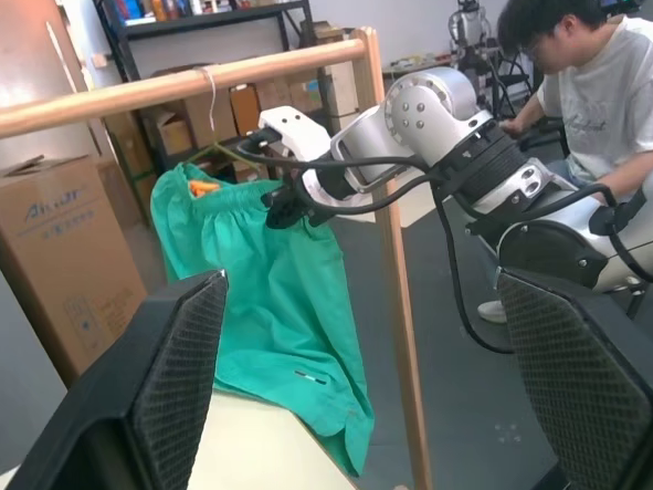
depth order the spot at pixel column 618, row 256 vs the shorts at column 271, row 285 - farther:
The shorts at column 271, row 285.
